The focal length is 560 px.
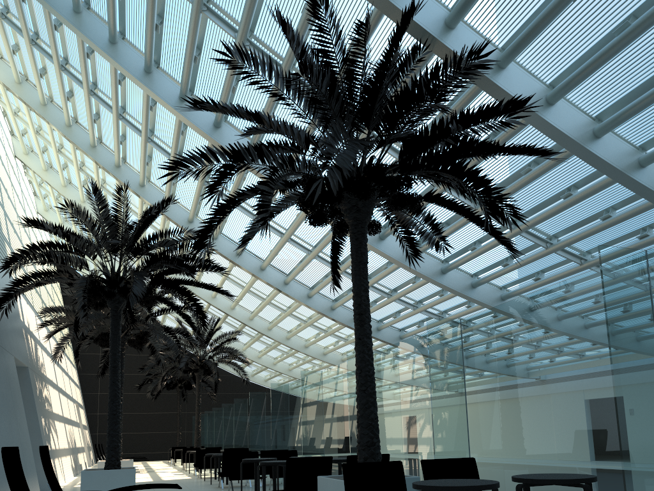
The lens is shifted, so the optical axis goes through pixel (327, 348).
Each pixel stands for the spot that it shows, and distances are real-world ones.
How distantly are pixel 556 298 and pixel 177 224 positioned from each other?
1536cm

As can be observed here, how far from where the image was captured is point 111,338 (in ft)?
38.9

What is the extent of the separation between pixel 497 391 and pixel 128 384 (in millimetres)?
32029

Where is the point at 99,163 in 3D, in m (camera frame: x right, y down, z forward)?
(-7.41, -6.04, 18.12)

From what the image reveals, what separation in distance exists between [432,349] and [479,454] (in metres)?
1.43

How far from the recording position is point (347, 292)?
62.0 ft

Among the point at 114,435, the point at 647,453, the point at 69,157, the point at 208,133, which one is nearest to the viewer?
the point at 647,453

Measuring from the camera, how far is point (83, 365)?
113ft

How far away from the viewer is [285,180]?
26.7ft

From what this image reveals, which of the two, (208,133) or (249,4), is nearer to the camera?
(249,4)

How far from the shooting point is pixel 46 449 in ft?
28.6

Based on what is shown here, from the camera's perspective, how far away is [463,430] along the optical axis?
7128 millimetres

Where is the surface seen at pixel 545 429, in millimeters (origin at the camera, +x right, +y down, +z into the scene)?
(2282, 837, 5825)

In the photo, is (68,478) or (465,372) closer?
(465,372)

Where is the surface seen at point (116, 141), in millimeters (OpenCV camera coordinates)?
(-6333, -6241, 16756)

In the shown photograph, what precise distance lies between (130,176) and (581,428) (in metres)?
17.1

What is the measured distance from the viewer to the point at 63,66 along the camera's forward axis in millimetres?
15275

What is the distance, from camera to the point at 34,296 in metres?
19.5

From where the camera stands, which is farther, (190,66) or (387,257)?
(387,257)

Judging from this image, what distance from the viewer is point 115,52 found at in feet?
41.4

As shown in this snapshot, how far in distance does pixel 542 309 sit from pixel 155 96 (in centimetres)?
1081

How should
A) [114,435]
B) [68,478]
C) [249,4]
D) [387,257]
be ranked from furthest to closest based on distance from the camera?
[68,478] → [387,257] → [114,435] → [249,4]

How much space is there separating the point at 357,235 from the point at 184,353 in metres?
19.9
